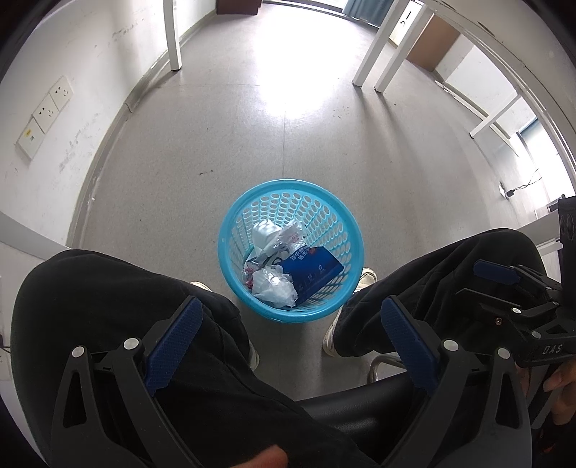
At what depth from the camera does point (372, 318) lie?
1.306ft

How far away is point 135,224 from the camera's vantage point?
1.828ft

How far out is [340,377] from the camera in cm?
54.5

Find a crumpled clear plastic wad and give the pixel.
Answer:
[273,288]

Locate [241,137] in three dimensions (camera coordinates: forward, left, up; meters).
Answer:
(0.720, 0.175, 0.364)

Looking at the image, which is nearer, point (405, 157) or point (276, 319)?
point (276, 319)

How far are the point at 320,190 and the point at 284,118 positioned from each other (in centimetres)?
53.5

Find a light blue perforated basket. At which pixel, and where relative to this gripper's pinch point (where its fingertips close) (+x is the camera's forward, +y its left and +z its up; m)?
(332, 212), offset (0.312, -0.086, 0.088)

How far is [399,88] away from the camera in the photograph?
1111mm

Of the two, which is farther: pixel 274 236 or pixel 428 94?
pixel 428 94

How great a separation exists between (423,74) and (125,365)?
99.13 inches

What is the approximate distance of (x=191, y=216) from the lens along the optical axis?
0.60 meters

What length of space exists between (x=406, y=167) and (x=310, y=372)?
880 millimetres

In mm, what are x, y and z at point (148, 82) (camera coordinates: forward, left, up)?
(715, 701, 776)

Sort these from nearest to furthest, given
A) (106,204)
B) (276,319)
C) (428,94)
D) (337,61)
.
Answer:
(276,319), (106,204), (337,61), (428,94)

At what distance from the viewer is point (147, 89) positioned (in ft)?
2.35

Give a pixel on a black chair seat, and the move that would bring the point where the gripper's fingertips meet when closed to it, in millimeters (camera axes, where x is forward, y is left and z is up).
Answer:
(353, 403), offset (55, -69, -144)

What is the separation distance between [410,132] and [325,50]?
0.83 m

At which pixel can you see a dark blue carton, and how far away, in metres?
[313, 270], 0.441 metres

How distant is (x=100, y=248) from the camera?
0.51 m

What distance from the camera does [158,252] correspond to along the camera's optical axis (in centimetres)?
55.1

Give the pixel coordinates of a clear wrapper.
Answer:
(284,237)
